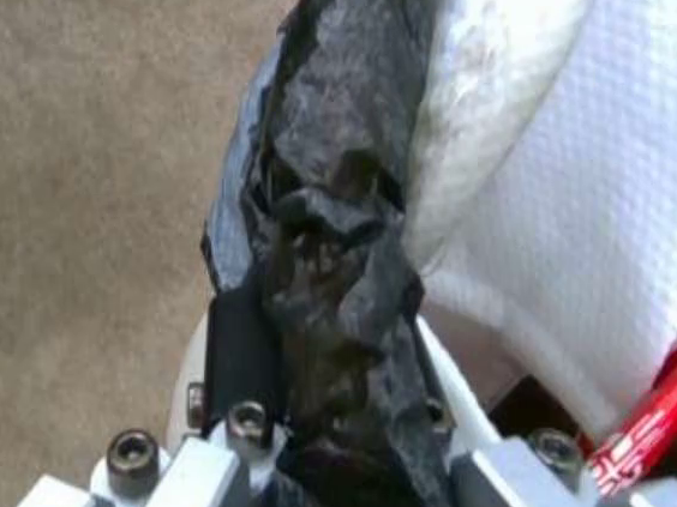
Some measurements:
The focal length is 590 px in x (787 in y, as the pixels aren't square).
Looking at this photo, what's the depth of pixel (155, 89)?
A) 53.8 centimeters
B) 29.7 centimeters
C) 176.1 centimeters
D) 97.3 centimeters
A
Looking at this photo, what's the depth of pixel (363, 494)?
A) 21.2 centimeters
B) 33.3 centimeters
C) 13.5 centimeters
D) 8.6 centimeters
D
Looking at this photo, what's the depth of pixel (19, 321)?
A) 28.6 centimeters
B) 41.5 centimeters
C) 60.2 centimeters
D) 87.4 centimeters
B
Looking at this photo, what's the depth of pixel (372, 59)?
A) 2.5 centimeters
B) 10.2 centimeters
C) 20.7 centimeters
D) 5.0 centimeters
B
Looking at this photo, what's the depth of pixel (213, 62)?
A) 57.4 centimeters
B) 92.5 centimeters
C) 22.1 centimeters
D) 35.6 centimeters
A
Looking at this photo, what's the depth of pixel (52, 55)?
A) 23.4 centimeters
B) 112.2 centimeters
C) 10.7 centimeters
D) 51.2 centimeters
D
